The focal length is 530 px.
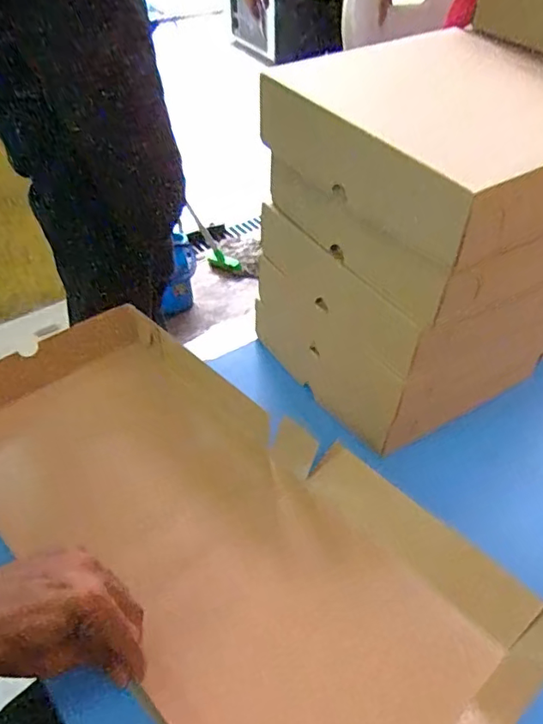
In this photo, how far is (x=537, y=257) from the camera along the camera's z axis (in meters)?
0.420

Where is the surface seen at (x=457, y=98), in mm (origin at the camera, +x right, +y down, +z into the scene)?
(179, -237, 550)

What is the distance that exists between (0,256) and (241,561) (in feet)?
4.346

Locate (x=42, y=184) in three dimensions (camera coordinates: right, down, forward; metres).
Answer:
(-0.361, -0.265, 0.946)

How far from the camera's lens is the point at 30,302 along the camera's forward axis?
1.605 m

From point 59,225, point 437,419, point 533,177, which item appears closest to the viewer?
point 533,177

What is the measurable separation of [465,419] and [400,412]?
0.125 metres

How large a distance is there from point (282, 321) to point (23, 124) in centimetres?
50.7

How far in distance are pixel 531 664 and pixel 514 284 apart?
285mm

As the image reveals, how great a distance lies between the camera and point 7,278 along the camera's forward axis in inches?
61.02

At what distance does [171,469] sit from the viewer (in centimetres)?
50.5

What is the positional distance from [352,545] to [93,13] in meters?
0.584

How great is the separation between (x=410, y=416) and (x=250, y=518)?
17.8 centimetres

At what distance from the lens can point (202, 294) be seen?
2.139 metres

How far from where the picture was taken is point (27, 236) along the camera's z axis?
1.426 meters

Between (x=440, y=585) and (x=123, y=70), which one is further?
(x=123, y=70)

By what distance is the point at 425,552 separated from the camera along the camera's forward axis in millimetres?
409

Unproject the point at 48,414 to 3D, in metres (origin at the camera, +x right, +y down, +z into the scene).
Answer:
(-0.228, 0.062, 0.559)

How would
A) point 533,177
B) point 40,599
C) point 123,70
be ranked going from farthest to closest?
point 123,70 > point 533,177 > point 40,599

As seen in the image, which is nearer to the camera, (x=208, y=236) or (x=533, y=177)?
(x=533, y=177)

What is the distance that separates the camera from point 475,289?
0.395m

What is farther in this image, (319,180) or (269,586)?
(319,180)

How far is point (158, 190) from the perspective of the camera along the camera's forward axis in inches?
40.06
